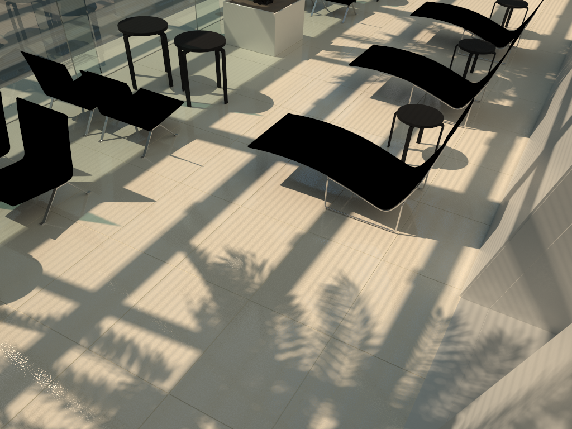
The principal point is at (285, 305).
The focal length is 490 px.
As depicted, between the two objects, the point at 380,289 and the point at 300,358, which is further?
the point at 380,289

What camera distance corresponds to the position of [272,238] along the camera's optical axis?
16.2 feet

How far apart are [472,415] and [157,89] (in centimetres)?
668

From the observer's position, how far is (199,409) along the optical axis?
3.59 meters

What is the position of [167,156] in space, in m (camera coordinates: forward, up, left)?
(5.90, 1.80, 1.43)

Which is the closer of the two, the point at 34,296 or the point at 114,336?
the point at 114,336

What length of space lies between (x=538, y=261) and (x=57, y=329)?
395 cm

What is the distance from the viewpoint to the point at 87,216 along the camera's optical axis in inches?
199

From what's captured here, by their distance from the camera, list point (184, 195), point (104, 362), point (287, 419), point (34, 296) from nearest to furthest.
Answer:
1. point (287, 419)
2. point (104, 362)
3. point (34, 296)
4. point (184, 195)

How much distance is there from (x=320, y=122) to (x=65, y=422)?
419 centimetres

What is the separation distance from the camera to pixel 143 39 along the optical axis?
7.73m

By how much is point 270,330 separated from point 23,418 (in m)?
1.95

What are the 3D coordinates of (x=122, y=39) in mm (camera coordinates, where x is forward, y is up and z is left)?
(7368, 4021, 2472)

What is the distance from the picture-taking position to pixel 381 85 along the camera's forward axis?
750 centimetres

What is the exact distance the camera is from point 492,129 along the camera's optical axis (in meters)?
6.68

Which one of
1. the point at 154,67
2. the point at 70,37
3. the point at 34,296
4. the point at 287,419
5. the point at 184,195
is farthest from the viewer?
the point at 154,67

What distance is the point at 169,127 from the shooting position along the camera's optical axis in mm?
6381

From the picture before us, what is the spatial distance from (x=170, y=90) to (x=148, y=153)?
175 cm

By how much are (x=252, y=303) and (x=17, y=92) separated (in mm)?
4561

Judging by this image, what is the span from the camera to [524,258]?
3.91 m

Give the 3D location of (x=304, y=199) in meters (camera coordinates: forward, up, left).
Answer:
(5.41, 1.17, -0.20)

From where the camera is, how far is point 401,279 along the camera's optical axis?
182 inches

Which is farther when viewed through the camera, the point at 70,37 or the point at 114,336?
the point at 70,37
